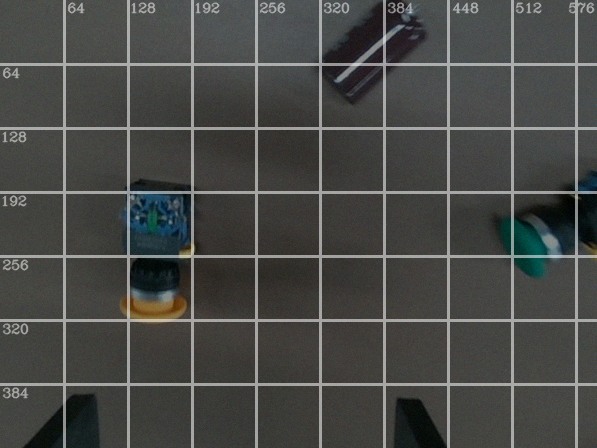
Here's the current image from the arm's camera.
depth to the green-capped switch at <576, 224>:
11.1 in
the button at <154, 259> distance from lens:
11.3 in
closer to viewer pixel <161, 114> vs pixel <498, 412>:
Pixel <161, 114>
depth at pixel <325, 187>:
11.7 in
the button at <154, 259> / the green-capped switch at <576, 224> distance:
9.3 in
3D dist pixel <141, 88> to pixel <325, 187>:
4.6 in
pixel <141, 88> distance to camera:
11.0 in
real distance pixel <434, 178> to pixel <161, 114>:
6.3 in
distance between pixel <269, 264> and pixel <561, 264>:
7.0 in
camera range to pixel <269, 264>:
12.3 in
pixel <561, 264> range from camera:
12.3 in
